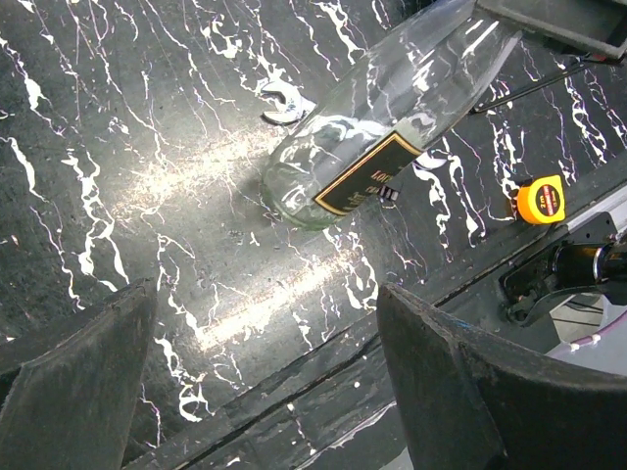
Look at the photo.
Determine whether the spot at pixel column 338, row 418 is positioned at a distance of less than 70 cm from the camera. Yes.
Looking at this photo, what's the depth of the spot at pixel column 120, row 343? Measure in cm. Roughly 10.9 cm.
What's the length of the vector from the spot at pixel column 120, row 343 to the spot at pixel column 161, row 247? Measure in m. ~0.302 m
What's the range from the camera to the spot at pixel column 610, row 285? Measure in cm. Somewhere near 47.3 cm.
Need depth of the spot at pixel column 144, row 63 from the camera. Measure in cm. The depth is 39.6 cm.
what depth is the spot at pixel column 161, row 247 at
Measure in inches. The depth is 15.5 in.
